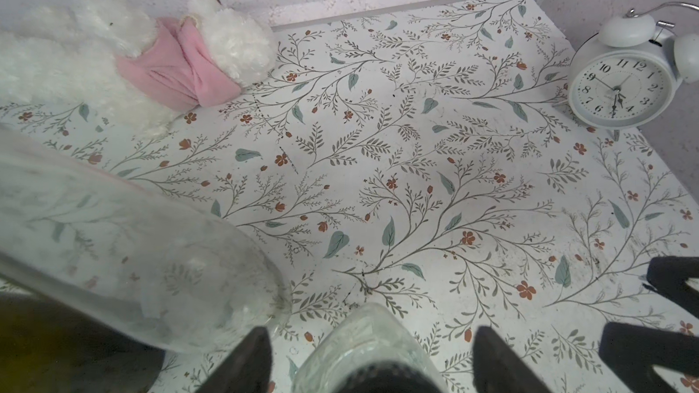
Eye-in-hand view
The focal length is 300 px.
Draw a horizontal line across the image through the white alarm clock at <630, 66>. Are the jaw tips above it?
No.
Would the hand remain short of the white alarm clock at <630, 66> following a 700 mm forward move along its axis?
No.
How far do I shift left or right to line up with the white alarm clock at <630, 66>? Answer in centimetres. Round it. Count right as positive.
30
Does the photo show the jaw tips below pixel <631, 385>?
No.
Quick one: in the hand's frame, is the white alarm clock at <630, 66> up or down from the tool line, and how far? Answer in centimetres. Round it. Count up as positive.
4
